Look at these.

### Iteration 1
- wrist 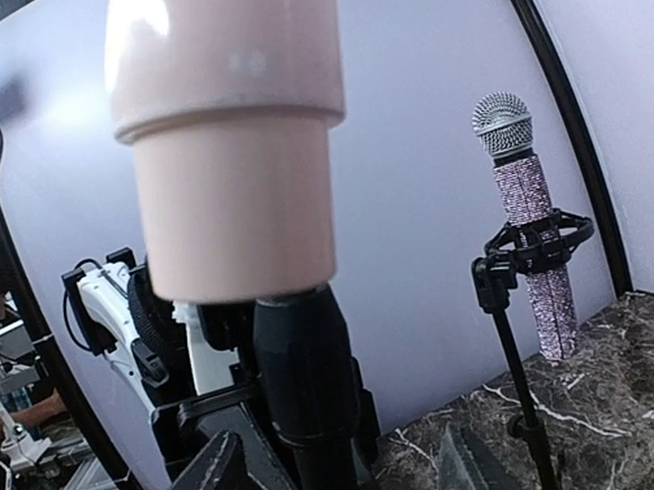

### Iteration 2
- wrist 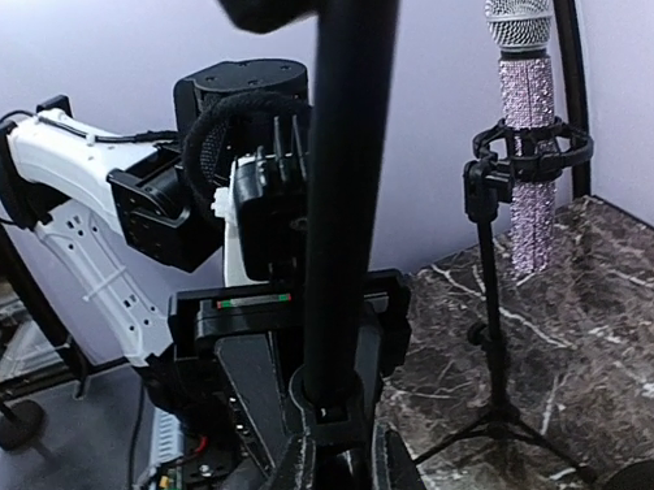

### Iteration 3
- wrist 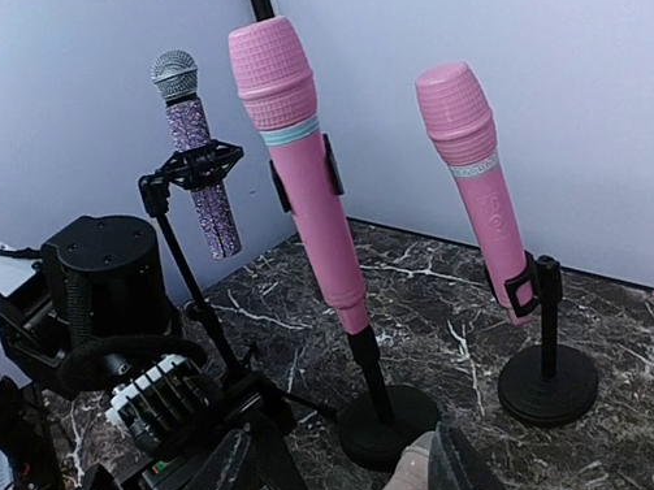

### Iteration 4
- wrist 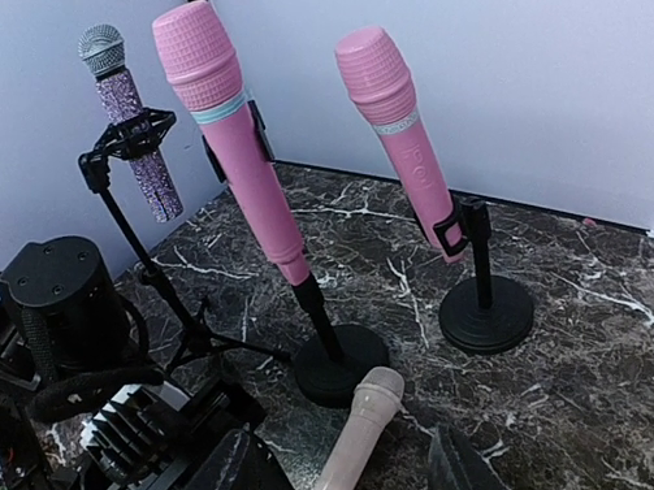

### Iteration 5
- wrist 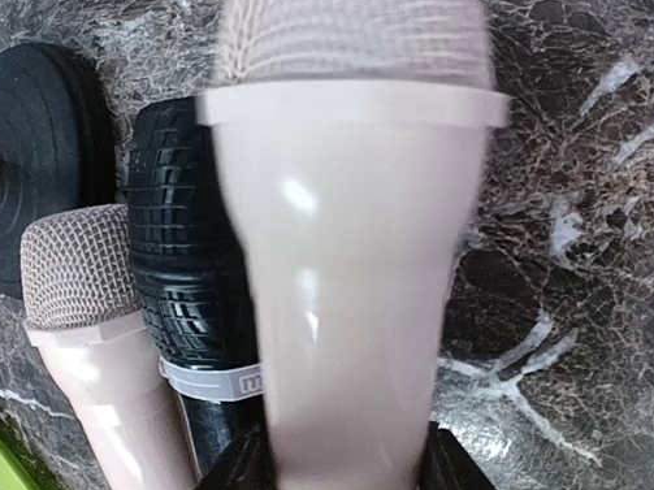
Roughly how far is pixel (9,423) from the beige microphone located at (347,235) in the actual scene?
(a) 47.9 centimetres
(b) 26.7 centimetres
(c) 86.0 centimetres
(b)
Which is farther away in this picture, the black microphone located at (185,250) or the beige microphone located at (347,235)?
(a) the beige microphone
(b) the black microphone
(b)
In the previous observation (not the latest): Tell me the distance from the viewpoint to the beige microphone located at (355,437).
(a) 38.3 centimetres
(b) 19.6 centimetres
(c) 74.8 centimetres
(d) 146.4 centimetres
(a)
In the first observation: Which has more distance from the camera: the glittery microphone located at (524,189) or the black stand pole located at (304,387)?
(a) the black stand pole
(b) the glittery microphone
(b)
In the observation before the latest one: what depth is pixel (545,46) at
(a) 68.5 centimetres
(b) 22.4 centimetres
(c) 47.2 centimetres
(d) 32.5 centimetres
(c)
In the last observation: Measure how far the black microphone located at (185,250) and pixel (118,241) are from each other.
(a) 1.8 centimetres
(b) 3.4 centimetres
(b)
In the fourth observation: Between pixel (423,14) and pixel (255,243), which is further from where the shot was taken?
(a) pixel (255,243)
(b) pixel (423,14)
(a)
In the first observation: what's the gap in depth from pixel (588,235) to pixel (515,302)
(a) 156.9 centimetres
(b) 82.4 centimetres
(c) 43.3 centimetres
(c)
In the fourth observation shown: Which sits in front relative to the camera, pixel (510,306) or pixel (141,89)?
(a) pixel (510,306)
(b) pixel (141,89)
(a)
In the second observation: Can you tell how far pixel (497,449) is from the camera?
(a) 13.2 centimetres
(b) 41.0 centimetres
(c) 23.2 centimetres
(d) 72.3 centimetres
(b)
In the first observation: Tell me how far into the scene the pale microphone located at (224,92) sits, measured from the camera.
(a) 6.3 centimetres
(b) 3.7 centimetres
(a)
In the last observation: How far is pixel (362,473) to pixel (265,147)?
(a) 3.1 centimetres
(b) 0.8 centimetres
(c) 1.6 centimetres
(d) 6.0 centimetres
(d)
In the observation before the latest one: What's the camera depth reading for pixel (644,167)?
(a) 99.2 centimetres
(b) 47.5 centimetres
(b)
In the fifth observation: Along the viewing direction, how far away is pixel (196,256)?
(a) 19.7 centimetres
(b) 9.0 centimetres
(b)
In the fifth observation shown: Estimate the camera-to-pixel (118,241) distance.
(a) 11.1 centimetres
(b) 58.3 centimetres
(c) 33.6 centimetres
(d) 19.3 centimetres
(a)
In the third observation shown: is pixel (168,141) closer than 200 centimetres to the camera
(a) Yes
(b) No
(a)
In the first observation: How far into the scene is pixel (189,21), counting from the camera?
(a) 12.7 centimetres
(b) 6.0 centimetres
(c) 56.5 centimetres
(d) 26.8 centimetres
(b)
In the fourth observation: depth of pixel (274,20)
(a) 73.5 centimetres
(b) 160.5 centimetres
(a)
